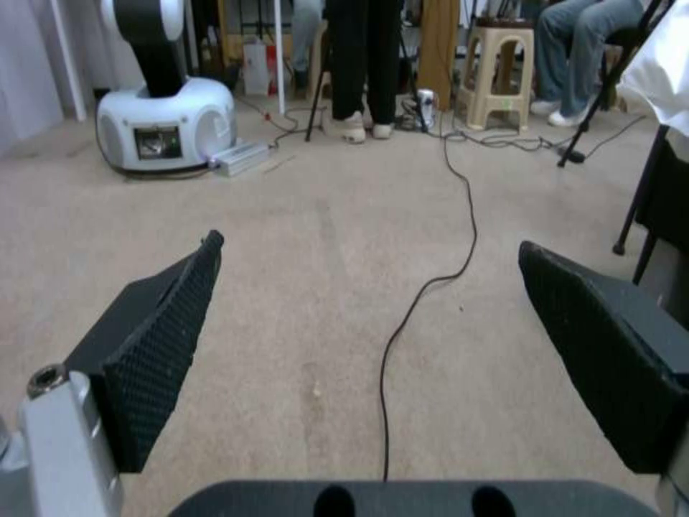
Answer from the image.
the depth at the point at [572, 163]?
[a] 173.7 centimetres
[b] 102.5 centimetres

a

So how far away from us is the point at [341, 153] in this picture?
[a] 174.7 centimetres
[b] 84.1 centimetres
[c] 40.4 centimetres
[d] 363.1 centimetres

a

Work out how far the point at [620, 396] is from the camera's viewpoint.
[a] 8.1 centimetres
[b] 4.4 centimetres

a

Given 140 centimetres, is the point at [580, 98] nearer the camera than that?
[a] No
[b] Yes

a

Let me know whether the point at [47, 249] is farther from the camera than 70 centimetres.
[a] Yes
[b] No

a

